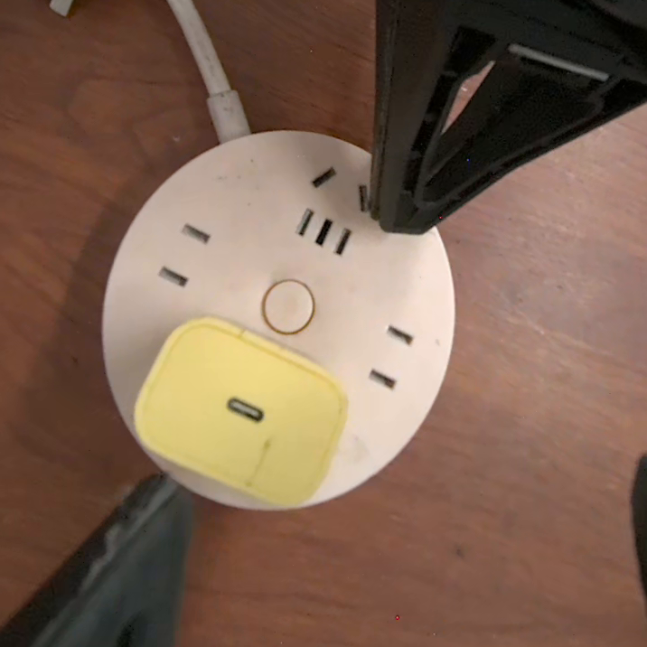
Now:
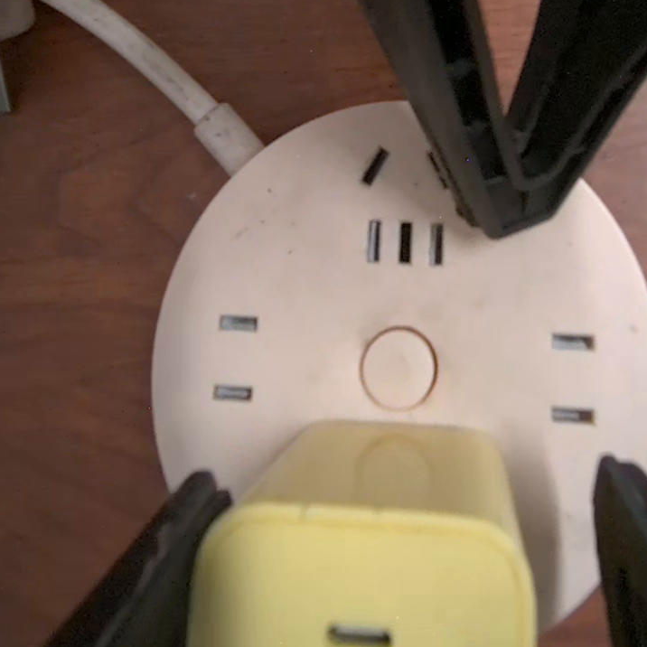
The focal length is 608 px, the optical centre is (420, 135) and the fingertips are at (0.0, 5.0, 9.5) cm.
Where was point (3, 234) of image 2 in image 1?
[17, 98]
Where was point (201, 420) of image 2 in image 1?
[144, 286]
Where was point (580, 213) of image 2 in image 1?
[434, 262]
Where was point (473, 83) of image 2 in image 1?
[430, 128]
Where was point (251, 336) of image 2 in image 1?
[200, 246]
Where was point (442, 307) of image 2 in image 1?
[330, 281]
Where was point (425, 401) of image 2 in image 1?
[297, 333]
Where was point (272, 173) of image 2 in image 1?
[257, 150]
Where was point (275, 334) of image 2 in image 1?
[217, 251]
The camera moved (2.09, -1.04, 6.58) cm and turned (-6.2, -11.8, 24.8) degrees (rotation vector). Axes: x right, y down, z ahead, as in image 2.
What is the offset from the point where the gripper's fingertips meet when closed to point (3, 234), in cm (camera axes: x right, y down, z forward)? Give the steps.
In image 1: (17, 98)
Lens distortion: small
With the camera's turn undone = (17, 98) rotated by (6.2, 11.8, -24.8) degrees = (181, 171)
Disparity in x = 181 - 3 = 178 px
Pixels from centre = 181 - 420 = -239 px
Depth = (focal length * move right - pixels from centre * move ahead) / disparity = (608 * 2.09 - (-239) * 6.58) / 178 = (1270.72 - (-1572.62)) / 178 = 2843.34 / 178 = 16.0 cm
Right of the camera: about -11.0 cm
Down from the camera: about 2.4 cm
From the fingertips = (right, down, depth) - fingertips = (-11.0, 2.4, 16.0) - (0.0, 5.0, 9.5) = (-11.0, -2.6, 6.5) cm
Between the fingers? no
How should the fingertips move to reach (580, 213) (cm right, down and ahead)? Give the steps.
In image 1: (434, 262)
Lens distortion: small, but non-square pixels can throw off triangulation
Depth: about 13.3 cm
Right of the camera = (x - centre x) * depth / focal length = (580 - 420) * 13.3 / 608 = 3.5 cm
Down from the camera = (y - centre y) * depth / focal length = (213 - 135) * 13.3 / 608 = 1.7 cm
From the fingertips = (right, down, depth) - fingertips = (3.5, 1.7, 13.3) - (0.0, 5.0, 9.5) = (3.5, -3.3, 3.8) cm
Between the fingers? no
